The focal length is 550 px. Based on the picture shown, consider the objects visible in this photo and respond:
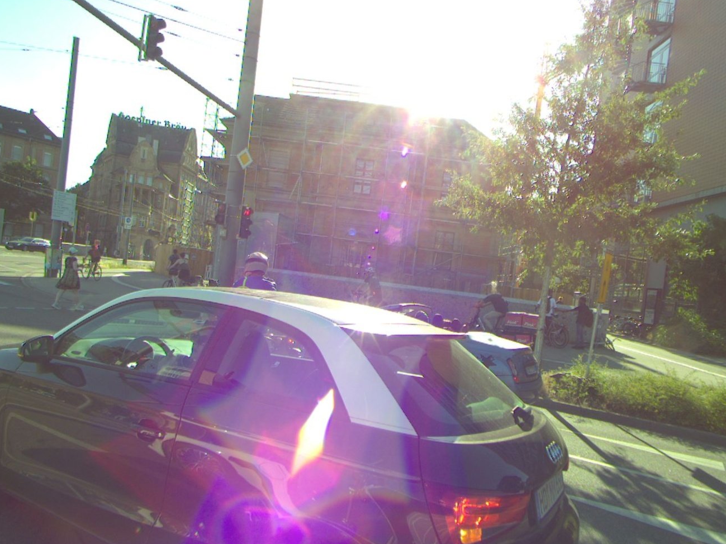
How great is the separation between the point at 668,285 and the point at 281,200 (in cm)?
2452

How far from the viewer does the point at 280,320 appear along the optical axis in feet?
7.70

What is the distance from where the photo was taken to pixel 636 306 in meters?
42.1

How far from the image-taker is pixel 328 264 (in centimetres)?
3792

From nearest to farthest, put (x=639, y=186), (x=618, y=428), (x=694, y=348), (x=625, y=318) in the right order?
(x=618, y=428)
(x=639, y=186)
(x=694, y=348)
(x=625, y=318)

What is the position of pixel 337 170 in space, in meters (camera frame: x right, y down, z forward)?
(-1.78, -6.72, 38.22)

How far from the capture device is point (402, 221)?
38562 millimetres

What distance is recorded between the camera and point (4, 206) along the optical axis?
7378 cm

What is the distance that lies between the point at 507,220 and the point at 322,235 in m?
27.8

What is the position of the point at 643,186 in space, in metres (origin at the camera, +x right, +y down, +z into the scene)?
(4.85, -1.41, 9.64)

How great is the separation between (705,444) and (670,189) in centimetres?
463

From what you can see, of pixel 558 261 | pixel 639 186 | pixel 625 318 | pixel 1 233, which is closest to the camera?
pixel 639 186

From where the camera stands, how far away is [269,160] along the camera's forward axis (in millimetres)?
39162

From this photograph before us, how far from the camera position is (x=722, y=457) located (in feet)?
23.5

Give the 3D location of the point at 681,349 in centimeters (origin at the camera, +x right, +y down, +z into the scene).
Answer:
(1417, 332, 2463)

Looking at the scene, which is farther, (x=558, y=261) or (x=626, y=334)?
(x=626, y=334)

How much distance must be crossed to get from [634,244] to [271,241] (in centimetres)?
2276

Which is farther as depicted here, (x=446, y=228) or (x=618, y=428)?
(x=446, y=228)

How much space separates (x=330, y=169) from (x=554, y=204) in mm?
29778

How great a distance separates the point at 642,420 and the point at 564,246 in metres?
2.90

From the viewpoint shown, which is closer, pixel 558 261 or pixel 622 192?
pixel 622 192

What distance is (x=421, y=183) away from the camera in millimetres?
38914

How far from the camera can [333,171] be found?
3824 centimetres
